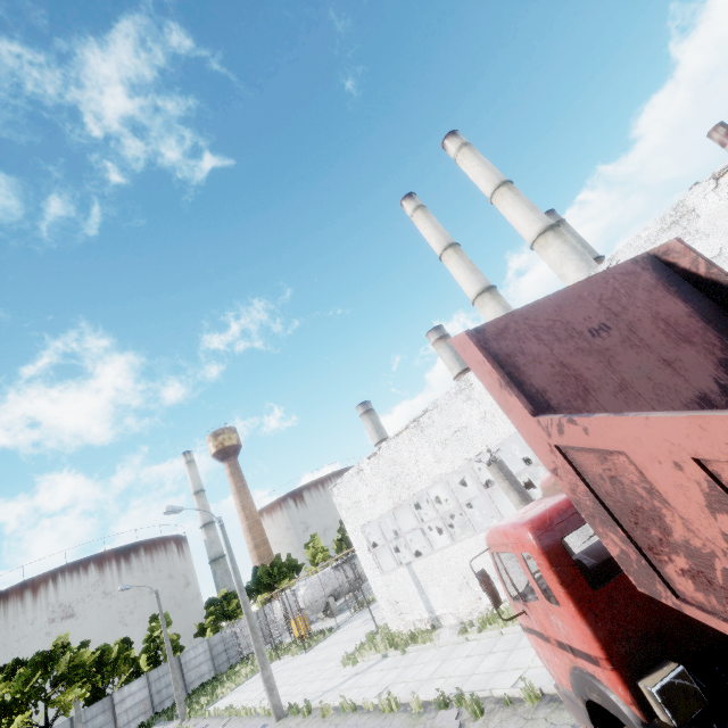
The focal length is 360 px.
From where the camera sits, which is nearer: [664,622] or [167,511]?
[664,622]

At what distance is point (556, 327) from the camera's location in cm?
409

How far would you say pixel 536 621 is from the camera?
5250mm

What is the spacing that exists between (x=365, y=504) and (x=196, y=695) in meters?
30.3

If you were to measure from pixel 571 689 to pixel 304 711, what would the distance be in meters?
14.1

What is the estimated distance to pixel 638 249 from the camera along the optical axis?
10.3 metres

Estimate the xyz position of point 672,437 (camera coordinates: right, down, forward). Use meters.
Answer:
(1.74, 0.41, 2.05)

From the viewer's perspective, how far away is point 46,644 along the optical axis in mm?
74375

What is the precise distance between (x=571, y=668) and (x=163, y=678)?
4720 cm

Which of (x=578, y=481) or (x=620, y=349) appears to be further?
(x=620, y=349)

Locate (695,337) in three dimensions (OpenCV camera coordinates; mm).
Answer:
(3640, -293, 3996)

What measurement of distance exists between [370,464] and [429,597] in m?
6.38

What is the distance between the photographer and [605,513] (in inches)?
111

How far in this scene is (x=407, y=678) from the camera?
12.7 metres

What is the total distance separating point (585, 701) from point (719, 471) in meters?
4.73

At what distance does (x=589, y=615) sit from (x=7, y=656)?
114462mm

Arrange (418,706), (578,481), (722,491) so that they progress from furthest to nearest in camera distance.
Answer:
(418,706) → (578,481) → (722,491)

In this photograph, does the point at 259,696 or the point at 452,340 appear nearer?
the point at 452,340

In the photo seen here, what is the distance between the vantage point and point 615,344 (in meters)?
3.96

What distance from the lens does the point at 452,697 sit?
9398 millimetres

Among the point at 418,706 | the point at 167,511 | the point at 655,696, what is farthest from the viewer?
the point at 167,511

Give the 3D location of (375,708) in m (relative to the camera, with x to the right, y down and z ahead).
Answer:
(0.39, 11.16, 11.80)

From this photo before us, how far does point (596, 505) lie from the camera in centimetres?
288
